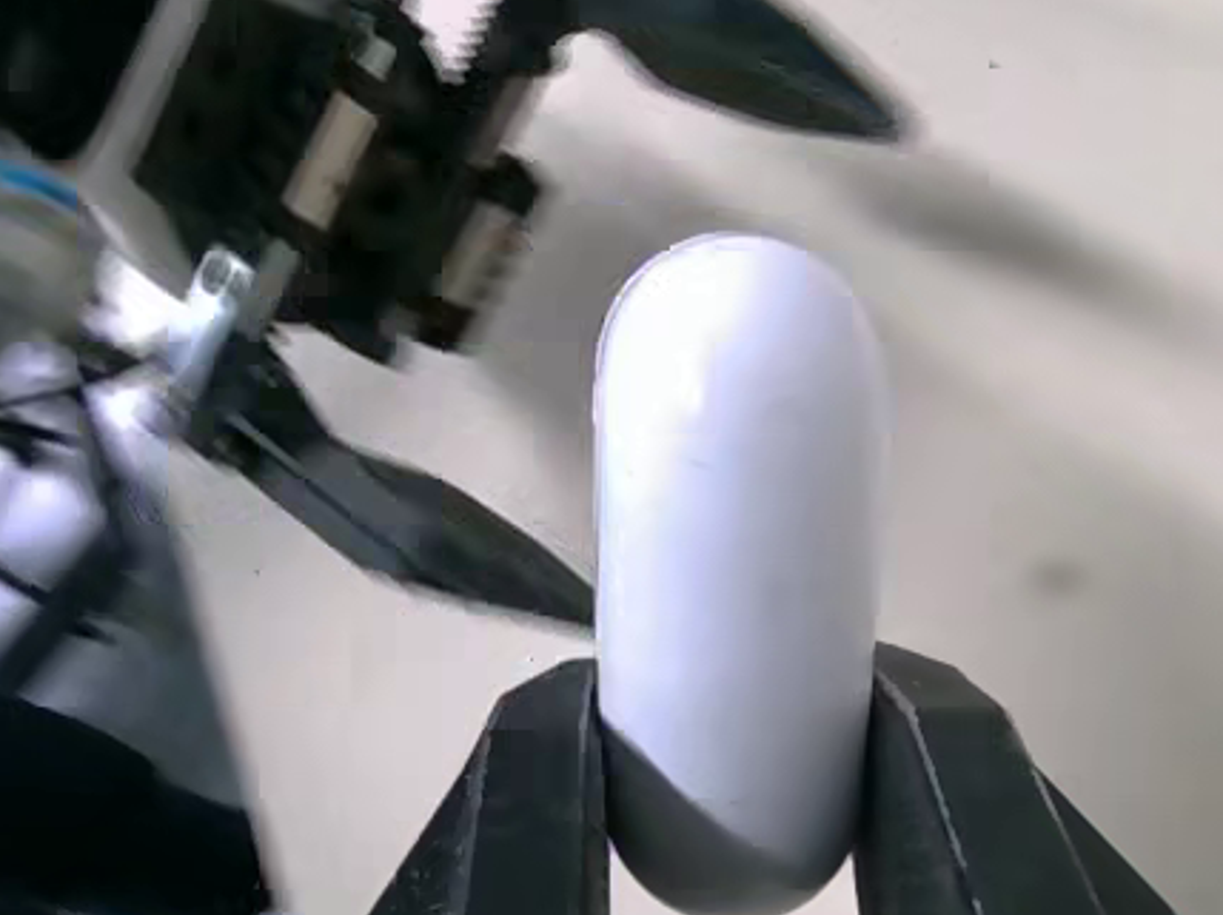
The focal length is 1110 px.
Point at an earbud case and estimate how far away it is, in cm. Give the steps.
Location: (739, 486)
Edge pixels: (594, 578), (876, 578)
Size in pixels = 876 - 594 = 282 px
Actual size ≈ 2.0 cm
Depth = focal length × actual size / size in pixels = 1110 × 2.0 / 282 = 7.9 cm
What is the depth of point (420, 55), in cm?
17.3
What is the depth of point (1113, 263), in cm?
17.9
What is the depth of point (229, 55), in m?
0.167
